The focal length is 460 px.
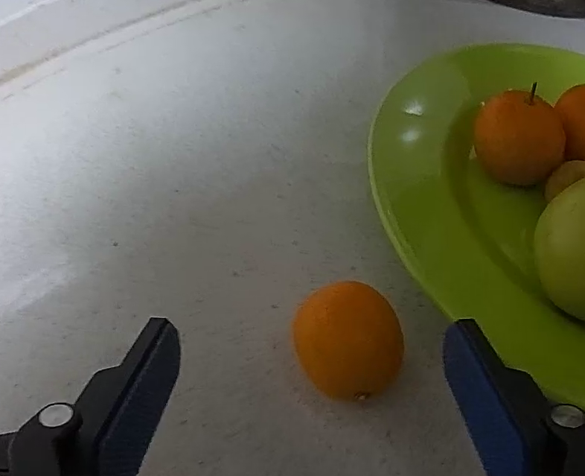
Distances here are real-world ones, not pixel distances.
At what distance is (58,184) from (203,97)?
0.300 feet

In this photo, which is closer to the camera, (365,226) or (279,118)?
(365,226)

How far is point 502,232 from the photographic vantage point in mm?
165

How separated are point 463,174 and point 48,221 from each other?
185 mm

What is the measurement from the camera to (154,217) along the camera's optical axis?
0.616 ft

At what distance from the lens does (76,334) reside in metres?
0.15

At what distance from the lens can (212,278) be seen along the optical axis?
167 mm

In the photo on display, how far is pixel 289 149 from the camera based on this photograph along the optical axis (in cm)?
21.0

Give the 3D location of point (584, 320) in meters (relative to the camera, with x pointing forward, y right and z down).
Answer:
(0.127, 0.095, 0.029)

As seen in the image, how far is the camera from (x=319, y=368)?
12.2 centimetres

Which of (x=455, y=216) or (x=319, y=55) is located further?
(x=319, y=55)

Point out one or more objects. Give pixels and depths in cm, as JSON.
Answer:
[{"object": "loose orange", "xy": [348, 340], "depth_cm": 12.0}, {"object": "green plate", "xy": [414, 178], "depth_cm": 17.0}]

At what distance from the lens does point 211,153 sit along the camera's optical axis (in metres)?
0.21

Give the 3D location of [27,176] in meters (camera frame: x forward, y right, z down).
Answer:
(0.209, -0.138, -0.030)

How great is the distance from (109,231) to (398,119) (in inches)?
5.23

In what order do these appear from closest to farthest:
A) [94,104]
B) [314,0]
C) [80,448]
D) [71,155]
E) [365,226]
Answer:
[80,448] < [365,226] < [71,155] < [94,104] < [314,0]

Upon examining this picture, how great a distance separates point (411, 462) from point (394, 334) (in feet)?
0.13

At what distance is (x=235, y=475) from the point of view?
123mm
